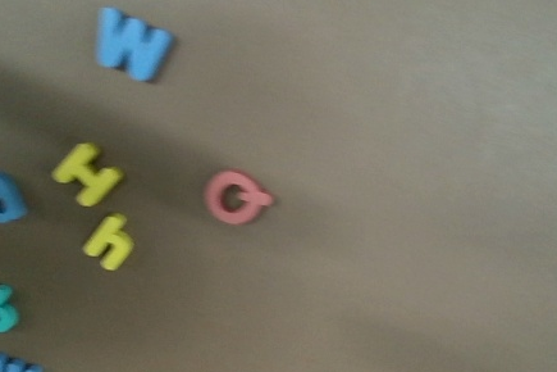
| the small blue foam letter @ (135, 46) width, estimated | 1.5 in |
